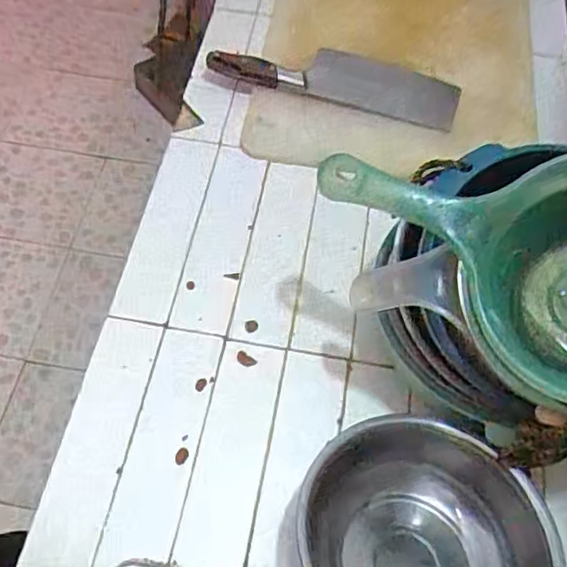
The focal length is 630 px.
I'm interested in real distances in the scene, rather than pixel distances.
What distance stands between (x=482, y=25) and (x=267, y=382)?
1.887 feet

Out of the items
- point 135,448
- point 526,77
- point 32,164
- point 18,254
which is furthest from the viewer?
point 32,164

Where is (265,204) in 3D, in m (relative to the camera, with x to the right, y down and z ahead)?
(-0.020, -0.090, 0.706)

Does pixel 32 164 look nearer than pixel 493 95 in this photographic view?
No

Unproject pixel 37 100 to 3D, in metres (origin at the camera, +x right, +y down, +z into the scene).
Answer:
(-0.699, -0.520, 1.769)

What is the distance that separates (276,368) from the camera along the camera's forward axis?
1.969ft

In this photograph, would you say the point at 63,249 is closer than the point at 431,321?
No

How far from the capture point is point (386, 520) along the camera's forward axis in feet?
1.693

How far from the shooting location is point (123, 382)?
1.906 feet

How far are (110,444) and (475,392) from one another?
0.313 metres

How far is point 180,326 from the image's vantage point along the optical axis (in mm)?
617

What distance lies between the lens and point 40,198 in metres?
1.603

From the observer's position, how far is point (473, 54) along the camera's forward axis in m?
0.810

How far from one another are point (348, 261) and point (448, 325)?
217 millimetres

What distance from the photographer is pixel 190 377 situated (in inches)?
23.23

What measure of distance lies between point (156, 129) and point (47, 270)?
529 millimetres

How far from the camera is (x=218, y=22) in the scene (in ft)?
2.840

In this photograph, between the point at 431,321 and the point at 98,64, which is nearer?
the point at 431,321

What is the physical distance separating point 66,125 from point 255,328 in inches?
53.94

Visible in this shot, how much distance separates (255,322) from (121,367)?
0.134m

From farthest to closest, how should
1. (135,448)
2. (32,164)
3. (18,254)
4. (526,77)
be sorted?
(32,164) > (18,254) > (526,77) > (135,448)

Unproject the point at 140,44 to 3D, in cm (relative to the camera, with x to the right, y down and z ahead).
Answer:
(-42.4, -70.7, 184.1)

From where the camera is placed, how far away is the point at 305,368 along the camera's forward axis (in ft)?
1.971
